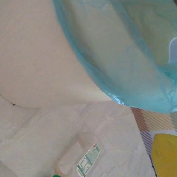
For the fingertips to be even with the bag seen at (130, 46), the arm must advance 7.6 centimeters.
Measured left/right from the fingertips, the bag seen at (130, 46) sits 4.8 centimeters right.
To point right at the bag seen at (130, 46), the image-frame shift for the gripper is up.
